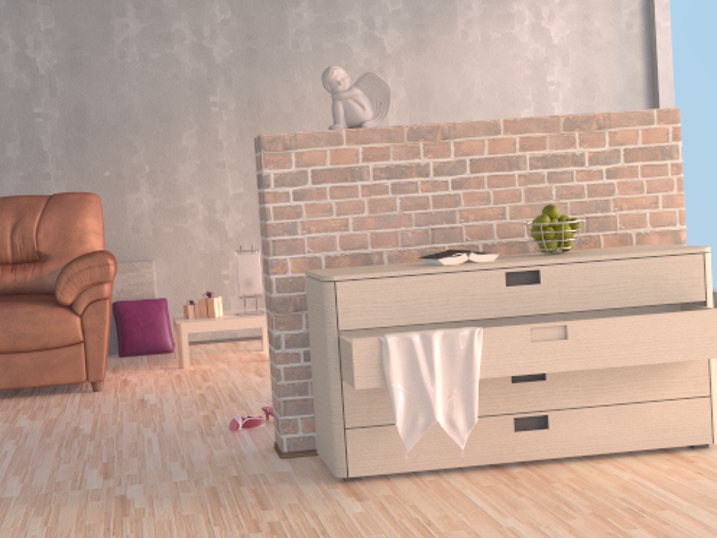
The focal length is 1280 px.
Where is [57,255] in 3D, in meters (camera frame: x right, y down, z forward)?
(-1.56, -0.07, 6.55)

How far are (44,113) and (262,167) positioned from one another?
3793 millimetres

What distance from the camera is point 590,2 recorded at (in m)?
8.10

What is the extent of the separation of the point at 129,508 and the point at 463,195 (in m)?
1.50

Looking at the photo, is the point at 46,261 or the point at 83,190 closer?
the point at 46,261

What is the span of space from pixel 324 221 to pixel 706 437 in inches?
53.2

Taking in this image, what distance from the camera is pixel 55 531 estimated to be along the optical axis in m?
3.38

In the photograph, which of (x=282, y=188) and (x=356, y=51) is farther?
(x=356, y=51)

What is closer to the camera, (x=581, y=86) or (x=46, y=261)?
(x=46, y=261)

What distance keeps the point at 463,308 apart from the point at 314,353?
523 millimetres

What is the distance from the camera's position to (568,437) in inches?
152

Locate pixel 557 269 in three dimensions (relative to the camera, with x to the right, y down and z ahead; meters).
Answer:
(0.58, 0.00, 3.84)

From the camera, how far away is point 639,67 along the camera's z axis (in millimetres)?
8181

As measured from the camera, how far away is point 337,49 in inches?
308

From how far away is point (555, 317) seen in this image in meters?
3.99

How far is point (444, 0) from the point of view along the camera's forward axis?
794 centimetres

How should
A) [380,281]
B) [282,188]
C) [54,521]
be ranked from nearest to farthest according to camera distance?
1. [54,521]
2. [380,281]
3. [282,188]

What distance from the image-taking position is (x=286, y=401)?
4178 millimetres

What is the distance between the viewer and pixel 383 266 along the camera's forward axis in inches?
158

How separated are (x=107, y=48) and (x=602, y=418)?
15.3ft

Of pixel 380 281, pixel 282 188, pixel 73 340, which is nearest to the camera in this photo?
pixel 380 281

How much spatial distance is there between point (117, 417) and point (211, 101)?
298 centimetres

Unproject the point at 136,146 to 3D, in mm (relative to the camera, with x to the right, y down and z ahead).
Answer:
(-1334, -735, 7639)
